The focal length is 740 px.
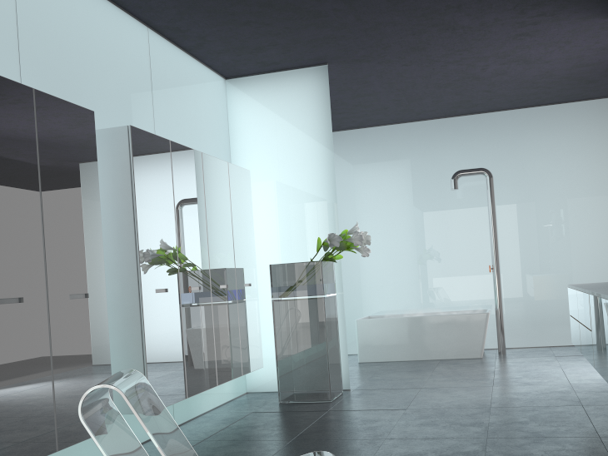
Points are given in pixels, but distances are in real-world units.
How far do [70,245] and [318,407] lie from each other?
140 inches

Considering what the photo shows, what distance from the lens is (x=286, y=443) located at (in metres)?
5.84

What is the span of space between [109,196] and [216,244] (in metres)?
1.63

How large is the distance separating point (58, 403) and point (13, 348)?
0.54m

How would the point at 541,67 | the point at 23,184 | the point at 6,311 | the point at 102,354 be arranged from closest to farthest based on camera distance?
the point at 6,311 → the point at 23,184 → the point at 102,354 → the point at 541,67

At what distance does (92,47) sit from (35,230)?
7.24 ft

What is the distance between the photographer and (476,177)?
1191 centimetres

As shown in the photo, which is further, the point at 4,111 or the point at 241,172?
the point at 241,172

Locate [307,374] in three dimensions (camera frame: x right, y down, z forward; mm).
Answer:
(39, 1553, 7724)

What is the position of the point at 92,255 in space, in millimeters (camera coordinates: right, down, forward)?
(-1431, 190, 4995)

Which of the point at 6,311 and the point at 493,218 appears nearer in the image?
the point at 6,311

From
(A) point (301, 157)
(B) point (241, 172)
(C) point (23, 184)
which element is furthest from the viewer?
(A) point (301, 157)

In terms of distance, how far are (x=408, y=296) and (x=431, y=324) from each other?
1.33 metres

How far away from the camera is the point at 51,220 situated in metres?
4.58

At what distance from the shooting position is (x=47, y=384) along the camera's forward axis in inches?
172

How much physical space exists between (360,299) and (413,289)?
0.90 meters

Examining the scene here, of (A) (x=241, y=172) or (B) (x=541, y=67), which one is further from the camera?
(B) (x=541, y=67)

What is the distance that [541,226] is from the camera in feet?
38.1

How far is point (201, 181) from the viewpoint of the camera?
22.8 feet

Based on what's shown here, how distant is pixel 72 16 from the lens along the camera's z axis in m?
5.81

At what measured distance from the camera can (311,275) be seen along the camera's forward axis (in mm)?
7768

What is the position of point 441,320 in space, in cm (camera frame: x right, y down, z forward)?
(202, 136, 1077)

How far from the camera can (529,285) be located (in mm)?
11601
